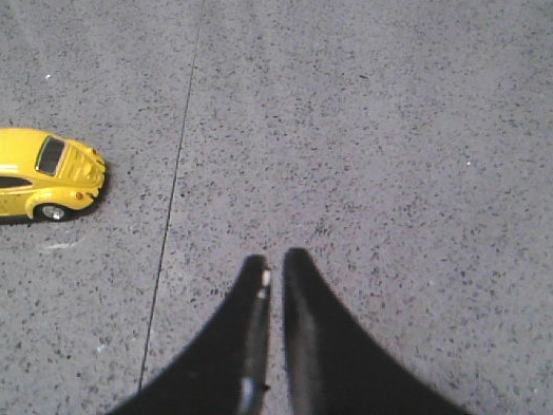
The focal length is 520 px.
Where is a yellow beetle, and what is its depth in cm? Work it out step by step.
Pixel: (29, 172)
Endpoints: (19, 129), (23, 214)
Apparent size = √((23 - 19)² + (214 - 129)²) = 85 px
True size ≈ 4.7 cm
Distance = focal length · true size / apparent size = 520 · 4.7 / 85 = 28.8 cm
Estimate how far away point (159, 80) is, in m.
0.377
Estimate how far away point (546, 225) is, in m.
0.268
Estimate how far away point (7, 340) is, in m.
0.245
